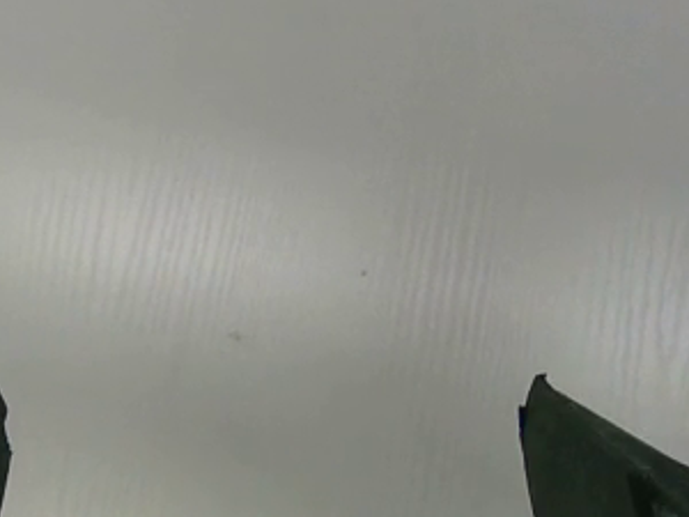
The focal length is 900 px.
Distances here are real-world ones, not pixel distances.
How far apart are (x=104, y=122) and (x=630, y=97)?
0.687 feet

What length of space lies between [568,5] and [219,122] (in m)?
0.142

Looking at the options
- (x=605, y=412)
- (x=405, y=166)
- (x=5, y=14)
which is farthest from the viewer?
(x=5, y=14)

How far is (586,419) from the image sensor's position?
0.422 feet

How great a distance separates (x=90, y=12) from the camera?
1.256 ft

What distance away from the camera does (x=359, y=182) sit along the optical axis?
13.95 inches

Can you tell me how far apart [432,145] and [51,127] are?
0.162 m

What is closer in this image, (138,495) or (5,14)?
(138,495)

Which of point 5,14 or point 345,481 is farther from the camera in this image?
point 5,14

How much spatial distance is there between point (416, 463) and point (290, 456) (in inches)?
1.94

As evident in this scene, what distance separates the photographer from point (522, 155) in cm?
34.3

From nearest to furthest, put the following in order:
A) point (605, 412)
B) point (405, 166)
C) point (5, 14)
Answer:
point (605, 412) < point (405, 166) < point (5, 14)

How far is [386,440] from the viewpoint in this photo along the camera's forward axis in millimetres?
343

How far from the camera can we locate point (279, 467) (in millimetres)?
350

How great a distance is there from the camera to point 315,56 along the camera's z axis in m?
0.362

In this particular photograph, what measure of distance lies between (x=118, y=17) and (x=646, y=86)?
214 mm

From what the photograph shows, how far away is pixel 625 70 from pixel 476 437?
14.6cm

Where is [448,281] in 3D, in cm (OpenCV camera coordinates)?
(3.9, 0.9, 34.4)

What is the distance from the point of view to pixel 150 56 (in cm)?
37.6

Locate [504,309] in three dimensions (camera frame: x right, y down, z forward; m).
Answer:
(0.059, 0.019, 0.340)

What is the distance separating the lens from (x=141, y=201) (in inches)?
14.60

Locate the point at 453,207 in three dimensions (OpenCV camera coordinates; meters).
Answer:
(0.041, -0.019, 0.346)
